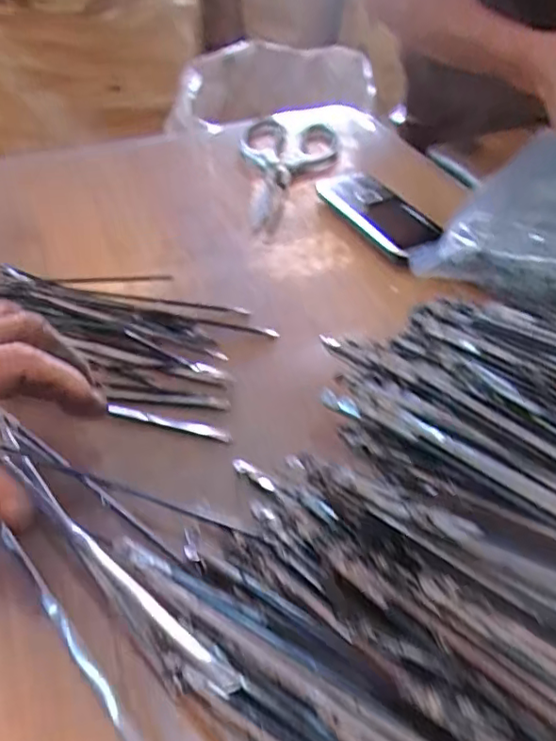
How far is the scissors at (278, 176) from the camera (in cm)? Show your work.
Edges: (268, 117), (268, 237)
True span across the line of sight ≈ 11.0 cm
Span in the image = 237 − 117 = 120 px
Focal length ≈ 580 px
Depth = focal length × true span ÷ span in the image = 580 × 11.0 ÷ 120 = 53.2 cm
